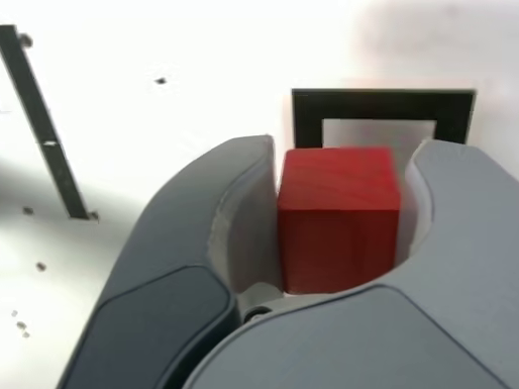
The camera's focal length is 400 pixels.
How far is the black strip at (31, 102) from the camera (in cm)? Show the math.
Real span ≈ 14.7 cm
Edges: (1, 25), (78, 217)
Span in the image = √((78 − 1)² + (217 − 25)²) = 207 px
Depth = focal length × real span / span in the image = 400 × 14.7 / 207 = 28.4 cm
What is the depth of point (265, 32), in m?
0.211
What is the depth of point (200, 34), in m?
0.219
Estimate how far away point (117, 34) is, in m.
0.229
